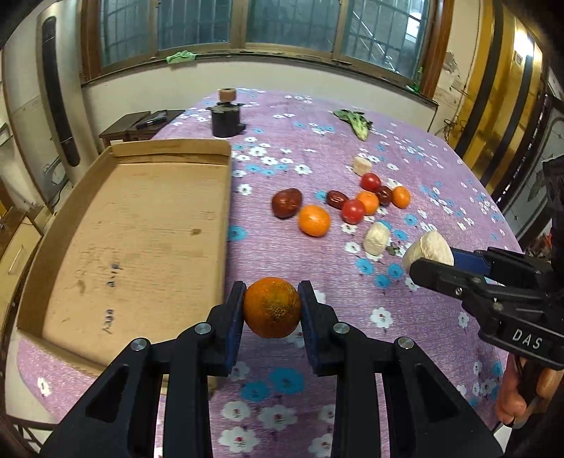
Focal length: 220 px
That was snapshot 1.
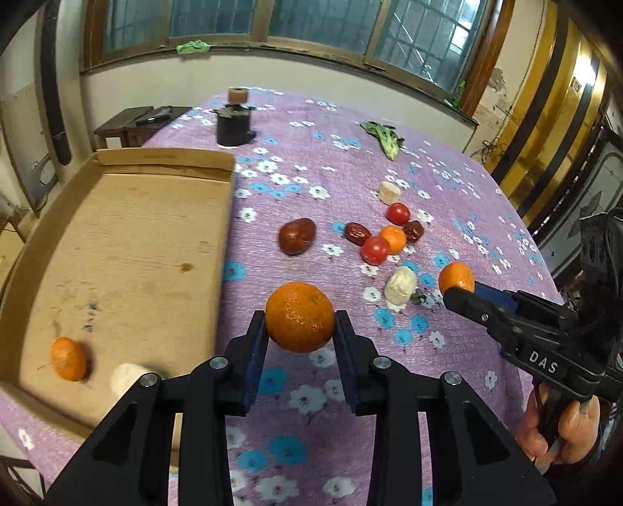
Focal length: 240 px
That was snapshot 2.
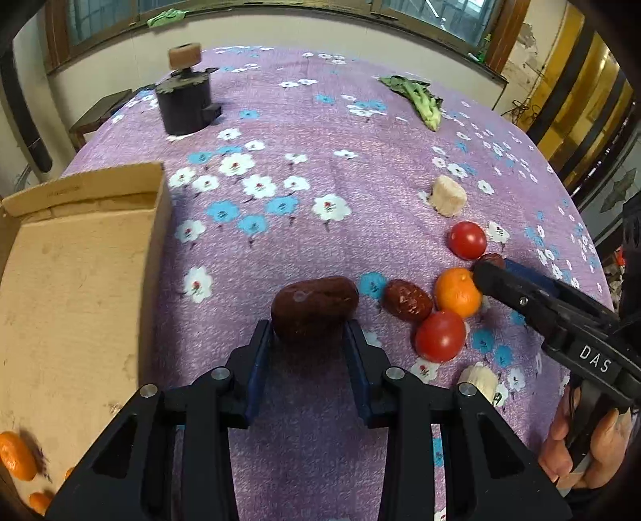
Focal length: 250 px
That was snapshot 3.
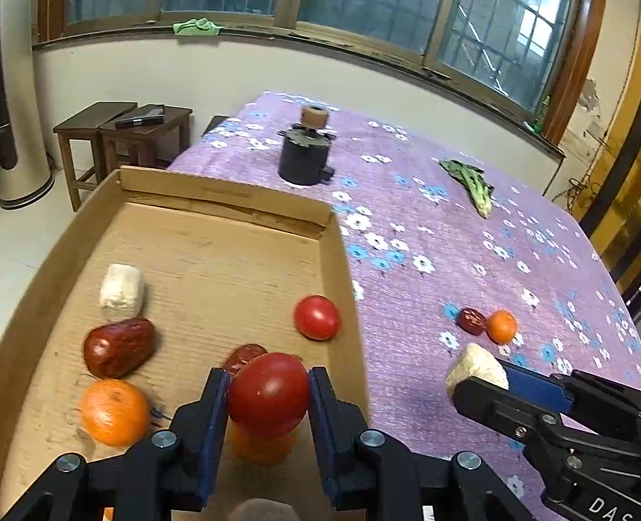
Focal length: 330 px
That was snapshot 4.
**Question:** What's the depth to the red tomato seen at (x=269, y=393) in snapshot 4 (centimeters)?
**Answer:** 9.8 cm

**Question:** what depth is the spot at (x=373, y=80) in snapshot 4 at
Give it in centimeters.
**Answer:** 119.2 cm

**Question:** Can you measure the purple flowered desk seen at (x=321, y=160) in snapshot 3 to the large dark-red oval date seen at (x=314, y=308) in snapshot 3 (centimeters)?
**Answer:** 13.6 cm

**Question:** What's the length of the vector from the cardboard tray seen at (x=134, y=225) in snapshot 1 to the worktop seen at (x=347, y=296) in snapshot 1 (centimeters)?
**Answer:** 23.8 cm

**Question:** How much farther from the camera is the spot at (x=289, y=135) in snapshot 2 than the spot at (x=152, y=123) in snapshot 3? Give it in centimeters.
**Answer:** 20.0 cm

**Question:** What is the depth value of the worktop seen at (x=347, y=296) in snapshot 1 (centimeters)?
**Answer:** 19.2 cm

